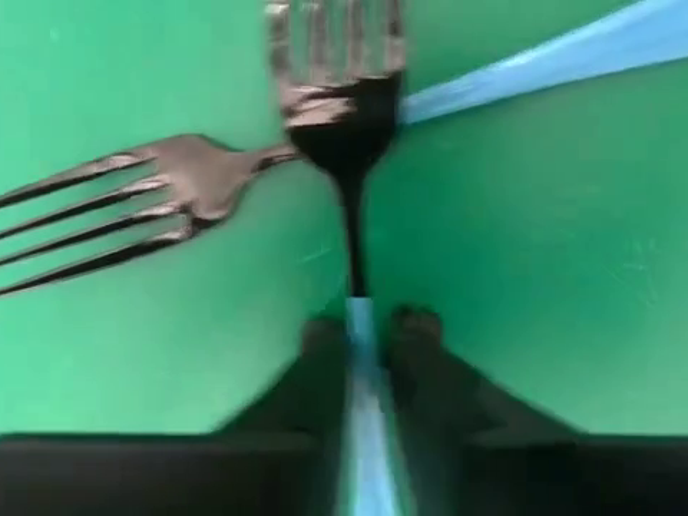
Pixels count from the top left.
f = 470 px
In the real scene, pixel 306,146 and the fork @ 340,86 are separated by 11 millimeters, point to point.
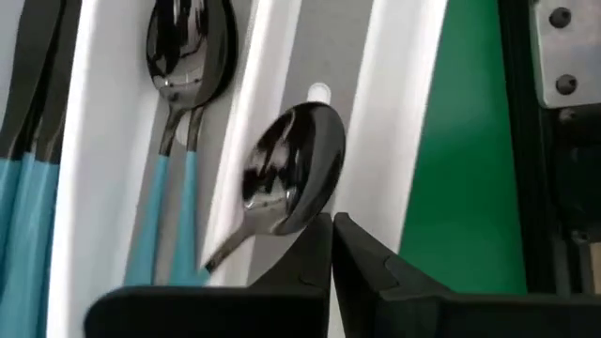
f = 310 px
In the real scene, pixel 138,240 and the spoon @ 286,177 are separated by 73 millimeters, point to point.
